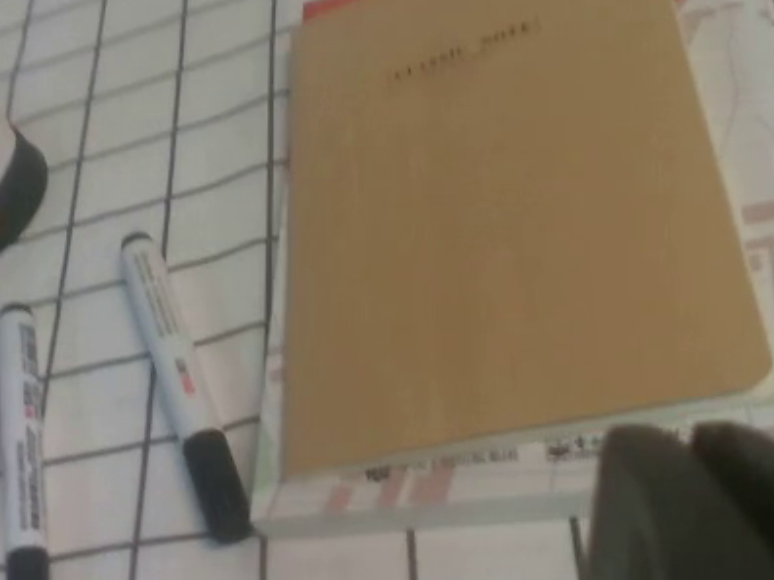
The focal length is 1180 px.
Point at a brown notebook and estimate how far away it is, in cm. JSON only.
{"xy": [516, 260], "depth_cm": 36.7}
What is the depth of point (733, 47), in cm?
38.9
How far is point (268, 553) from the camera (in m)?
0.378
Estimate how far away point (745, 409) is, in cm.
31.8
